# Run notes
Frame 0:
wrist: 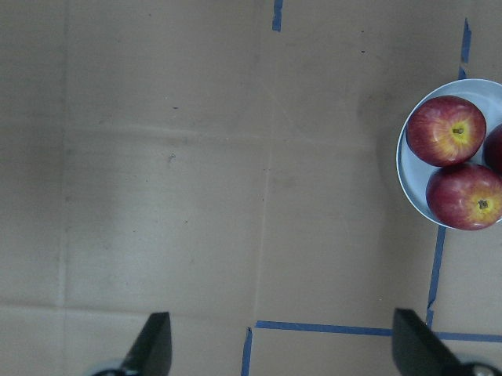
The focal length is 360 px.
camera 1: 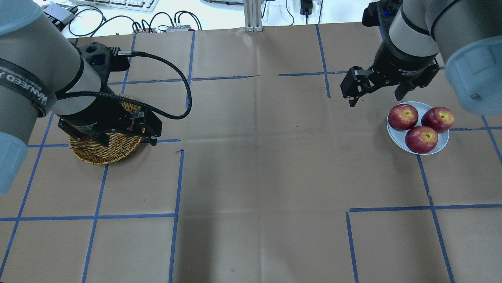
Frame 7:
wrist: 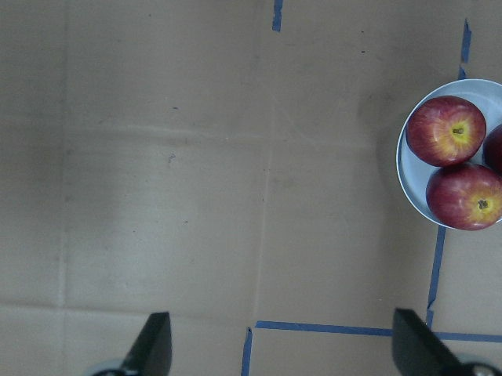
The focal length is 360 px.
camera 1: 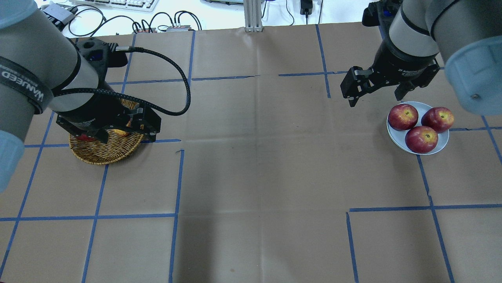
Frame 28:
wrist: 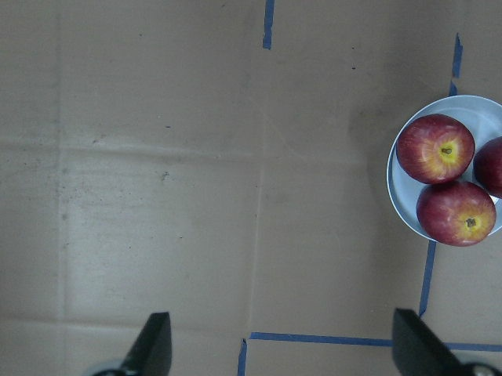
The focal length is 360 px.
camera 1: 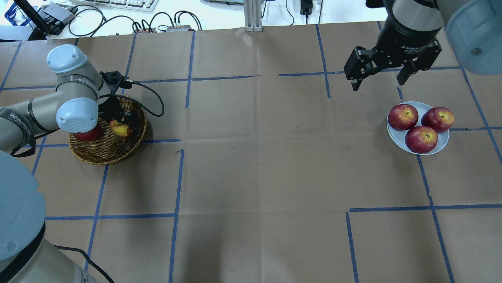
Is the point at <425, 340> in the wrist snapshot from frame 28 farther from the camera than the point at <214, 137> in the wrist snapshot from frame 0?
no
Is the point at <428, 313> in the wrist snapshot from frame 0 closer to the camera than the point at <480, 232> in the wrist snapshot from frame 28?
no
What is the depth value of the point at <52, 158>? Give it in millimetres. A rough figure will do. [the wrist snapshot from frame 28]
453
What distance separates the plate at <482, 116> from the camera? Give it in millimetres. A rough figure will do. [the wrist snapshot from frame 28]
454
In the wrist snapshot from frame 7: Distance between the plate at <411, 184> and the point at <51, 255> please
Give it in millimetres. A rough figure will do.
462
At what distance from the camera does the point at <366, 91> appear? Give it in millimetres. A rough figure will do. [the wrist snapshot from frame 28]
453
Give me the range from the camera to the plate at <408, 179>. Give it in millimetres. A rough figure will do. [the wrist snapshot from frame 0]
456
